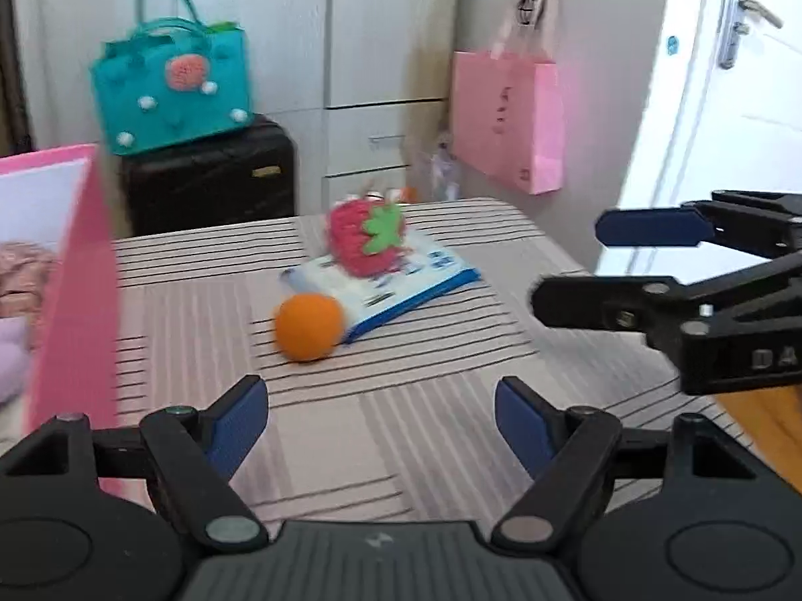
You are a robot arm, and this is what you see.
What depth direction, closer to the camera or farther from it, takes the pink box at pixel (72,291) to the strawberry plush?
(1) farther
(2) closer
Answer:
1
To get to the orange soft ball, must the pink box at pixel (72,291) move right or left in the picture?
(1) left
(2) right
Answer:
2
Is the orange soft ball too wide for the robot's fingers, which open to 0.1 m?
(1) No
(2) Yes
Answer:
1
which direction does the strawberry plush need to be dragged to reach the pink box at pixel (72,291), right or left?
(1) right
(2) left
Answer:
2
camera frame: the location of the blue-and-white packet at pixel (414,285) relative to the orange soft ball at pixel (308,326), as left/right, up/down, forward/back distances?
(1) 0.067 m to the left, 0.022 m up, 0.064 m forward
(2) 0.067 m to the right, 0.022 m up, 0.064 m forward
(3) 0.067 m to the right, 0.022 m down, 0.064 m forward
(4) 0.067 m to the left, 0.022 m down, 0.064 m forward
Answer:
2
